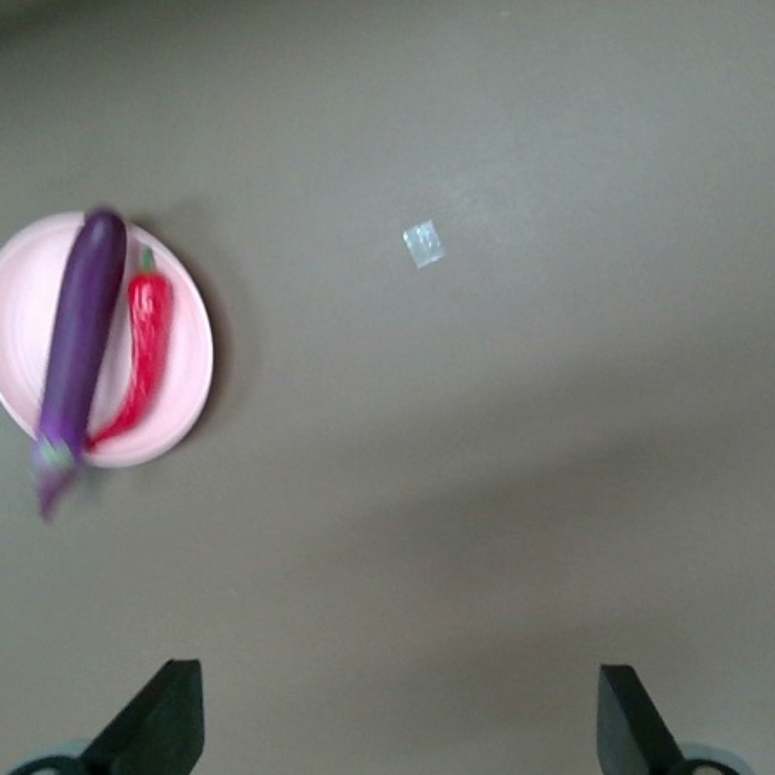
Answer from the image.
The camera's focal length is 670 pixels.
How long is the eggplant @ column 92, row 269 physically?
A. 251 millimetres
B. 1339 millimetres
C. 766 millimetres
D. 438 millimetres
A
